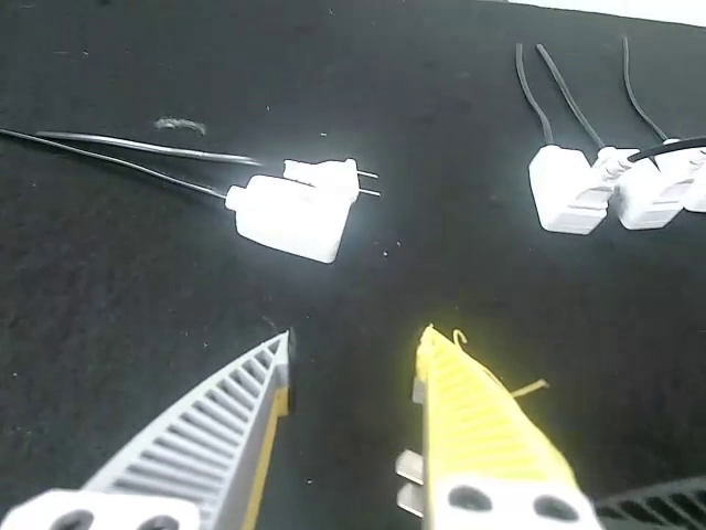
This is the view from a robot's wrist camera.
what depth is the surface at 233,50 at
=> 31.5cm
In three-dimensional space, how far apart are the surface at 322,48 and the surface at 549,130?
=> 15.4cm
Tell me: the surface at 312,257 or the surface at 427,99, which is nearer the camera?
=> The surface at 312,257
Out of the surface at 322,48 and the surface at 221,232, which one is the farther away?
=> The surface at 322,48
